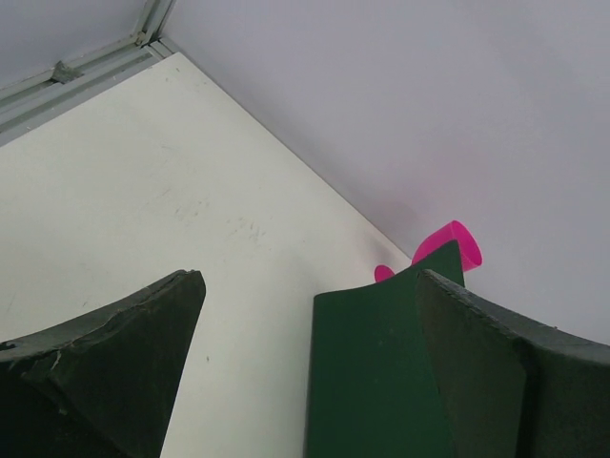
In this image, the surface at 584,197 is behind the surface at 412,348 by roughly 28.3 cm.
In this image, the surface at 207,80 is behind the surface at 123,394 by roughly 54.9 cm.
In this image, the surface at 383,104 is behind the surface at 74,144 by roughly 21.1 cm.
